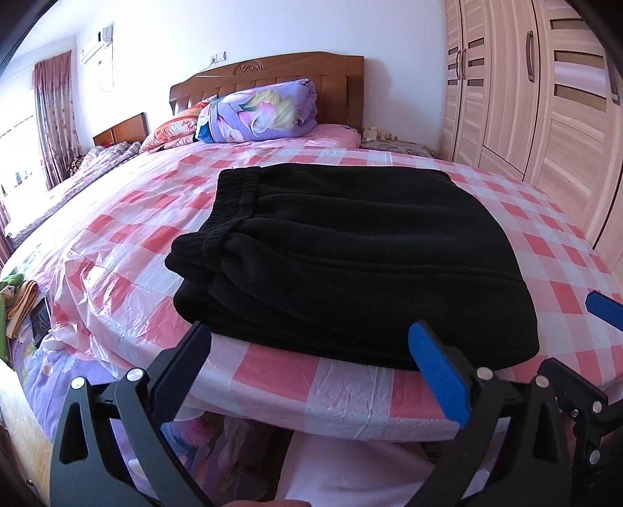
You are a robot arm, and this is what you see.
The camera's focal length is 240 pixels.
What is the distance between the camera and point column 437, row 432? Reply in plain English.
Roughly 0.127 m.

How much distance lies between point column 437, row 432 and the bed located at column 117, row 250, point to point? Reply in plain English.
Looks like 0.459 m.

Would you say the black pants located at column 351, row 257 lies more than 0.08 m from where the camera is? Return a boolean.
True

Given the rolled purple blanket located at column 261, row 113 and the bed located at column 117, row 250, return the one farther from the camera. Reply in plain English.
I'd go with the rolled purple blanket.

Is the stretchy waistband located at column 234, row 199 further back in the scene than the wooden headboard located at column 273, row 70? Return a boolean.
False

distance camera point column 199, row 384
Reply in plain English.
It's about 0.165 m away.

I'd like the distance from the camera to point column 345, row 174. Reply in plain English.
Maybe 0.275 m.

